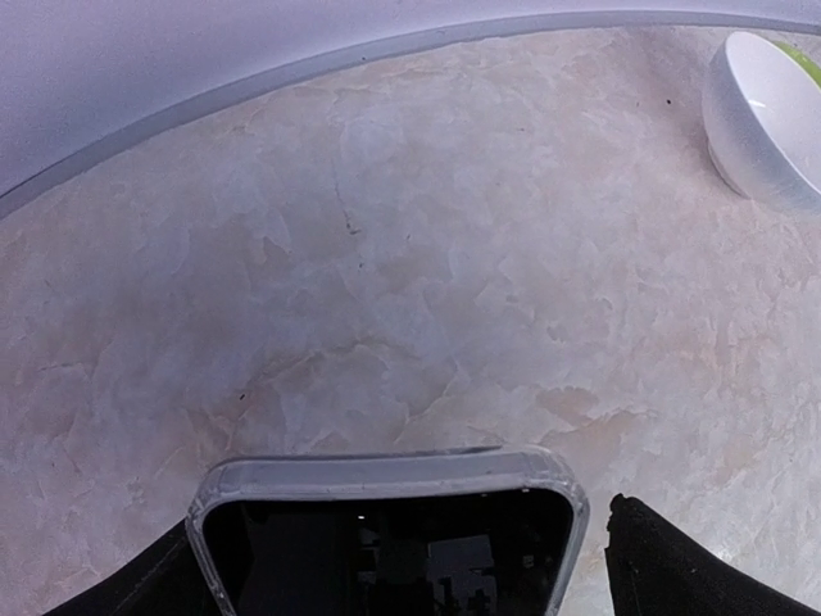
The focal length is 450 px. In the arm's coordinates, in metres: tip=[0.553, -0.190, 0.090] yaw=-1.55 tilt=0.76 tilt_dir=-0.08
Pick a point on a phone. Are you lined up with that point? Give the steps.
Phone: pixel (385, 551)
Where the gripper would land, going straight down: (417, 532)
Offset right in the image ≈ -0.007 m
Offset up in the image ≈ 0.001 m
Image right, in the arm's axes = (cos(yaw), sin(yaw)) = (cos(-1.55), sin(-1.55)) = (0.021, -1.000)
Image up, in the arm's axes = (-sin(yaw), cos(yaw)) = (1.000, 0.021)
Move = offset right × image right + offset up × image up = -0.007 × (0.021, -1.000) + 0.001 × (1.000, 0.021) = (0.001, 0.007) m
Target = tip + move = (0.553, -0.190) + (0.001, 0.007) = (0.554, -0.183) m
Distance to move = √(0.001² + 0.007²) = 0.007 m
Lined up (within 0.02 m)? 0.007 < 0.02, so yes
